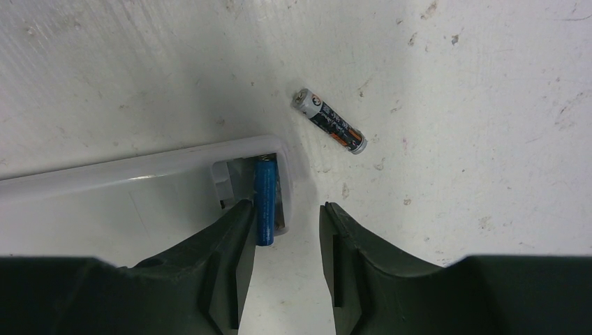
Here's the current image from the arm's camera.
**Question:** From the camera's view, which of left or right makes the statement 'the blue battery at 264,199 lies to the ___ of the white remote control at 126,202' true?
**Answer:** right

**Question:** If I poke the right side of the dark battery at 328,120, as seen in the image, does it move closer to the white remote control at 126,202?
**Answer:** yes

**Question:** If a waterline drawn on the image rose steadily from its bottom edge, which of the dark battery at 328,120 or the white remote control at 126,202 would it reach last?
**Answer:** the dark battery

**Question:** If the photo is rotated 90 degrees clockwise, which ends up farther right: the white remote control at 126,202 or the dark battery at 328,120?
**Answer:** the dark battery

